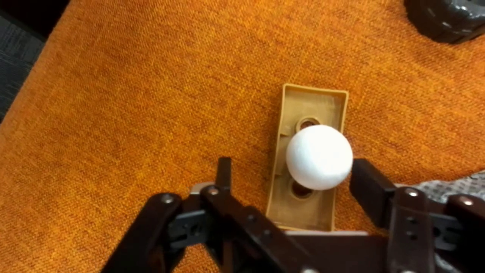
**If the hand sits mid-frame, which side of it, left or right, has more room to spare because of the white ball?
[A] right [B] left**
[B] left

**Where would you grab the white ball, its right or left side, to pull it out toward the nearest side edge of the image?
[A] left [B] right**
[B] right

